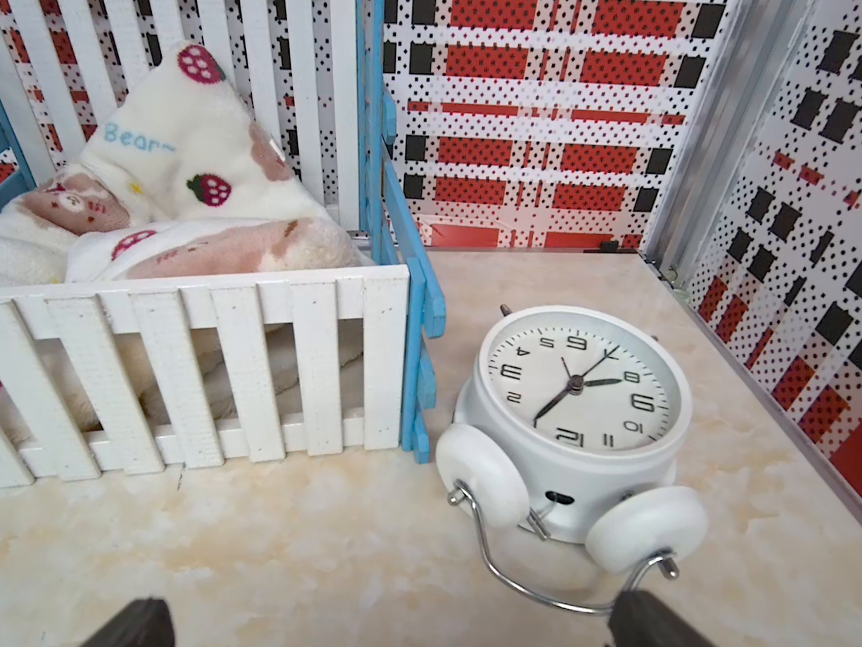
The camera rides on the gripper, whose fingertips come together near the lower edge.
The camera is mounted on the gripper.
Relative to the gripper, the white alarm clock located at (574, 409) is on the right.
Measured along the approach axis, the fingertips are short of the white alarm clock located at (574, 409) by 13.5 centimetres.
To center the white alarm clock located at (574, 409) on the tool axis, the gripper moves 9.1 centimetres right and 3.3 centimetres down.
